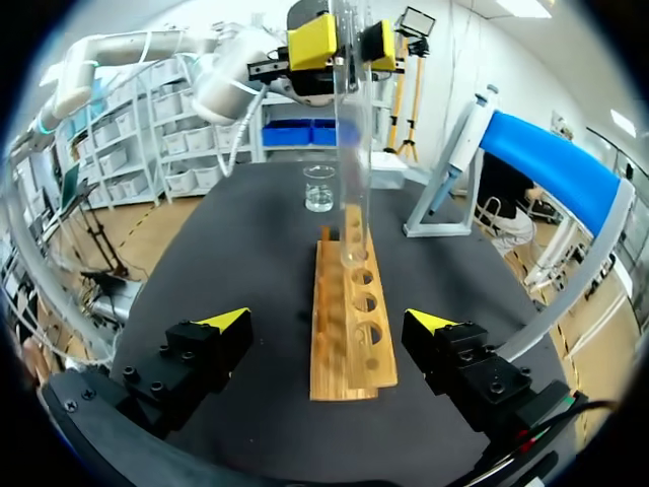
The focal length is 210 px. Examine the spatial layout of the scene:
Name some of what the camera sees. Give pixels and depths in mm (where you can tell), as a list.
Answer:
- pipette [469, 121]: 213 mm
- beaker [319, 188]

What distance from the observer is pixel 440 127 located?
6.665ft

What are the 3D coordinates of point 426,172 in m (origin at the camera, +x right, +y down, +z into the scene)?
(0.296, -0.195, 0.582)

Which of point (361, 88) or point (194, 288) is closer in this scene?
point (361, 88)

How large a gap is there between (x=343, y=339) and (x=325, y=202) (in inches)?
11.35

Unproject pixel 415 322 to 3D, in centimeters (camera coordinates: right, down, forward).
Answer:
(4.4, 4.4, 9.7)

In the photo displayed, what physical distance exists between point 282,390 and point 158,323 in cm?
20.2

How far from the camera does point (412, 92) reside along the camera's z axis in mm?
1757

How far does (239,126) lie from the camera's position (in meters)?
1.540

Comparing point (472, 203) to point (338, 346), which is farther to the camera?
point (472, 203)

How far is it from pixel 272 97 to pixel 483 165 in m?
1.725

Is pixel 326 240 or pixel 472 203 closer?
pixel 326 240

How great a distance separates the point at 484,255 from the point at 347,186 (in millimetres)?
387

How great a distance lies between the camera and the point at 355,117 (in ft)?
0.302

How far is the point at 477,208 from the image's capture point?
1.306 metres

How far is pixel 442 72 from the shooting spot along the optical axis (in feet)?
5.244

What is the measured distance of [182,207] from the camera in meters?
1.885

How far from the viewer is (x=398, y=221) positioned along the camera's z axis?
428 millimetres
